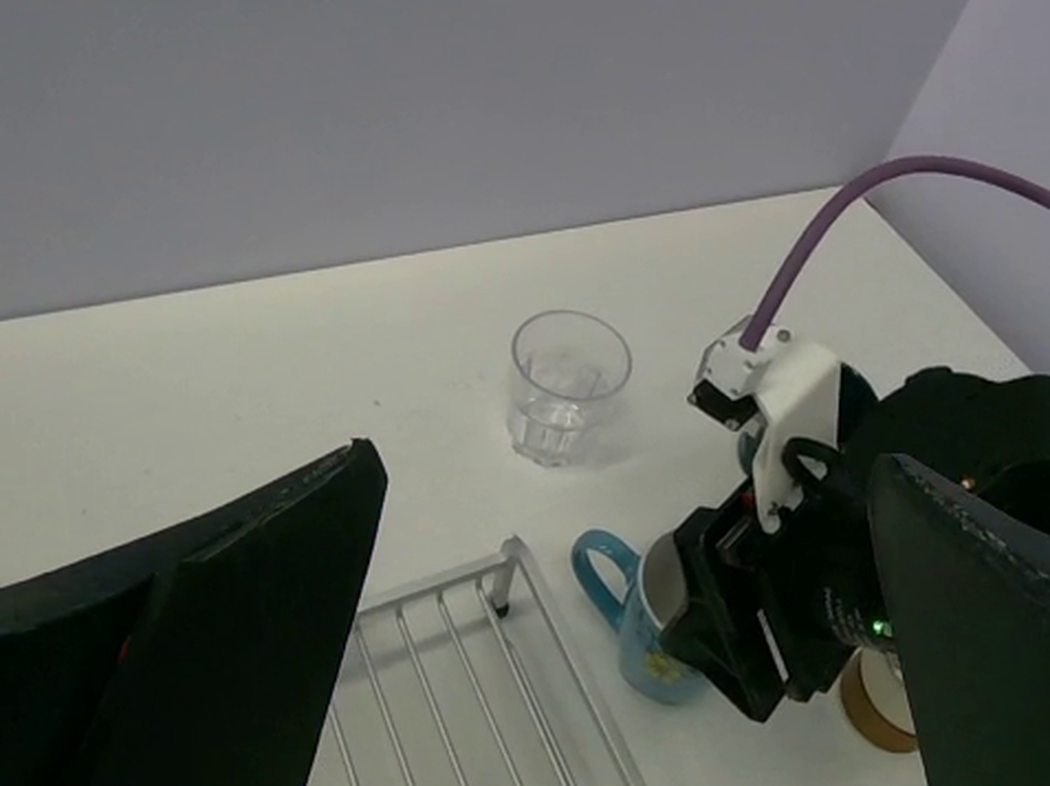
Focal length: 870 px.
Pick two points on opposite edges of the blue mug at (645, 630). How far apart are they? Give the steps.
True size ~ 10.6 cm
Endpoints: (617, 538), (668, 704)
Size in the image = sqrt((668 - 617)**2 + (704 - 538)**2) = 174 px
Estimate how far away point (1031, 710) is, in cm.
8.7
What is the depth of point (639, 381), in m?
0.713
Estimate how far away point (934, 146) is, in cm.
95.9
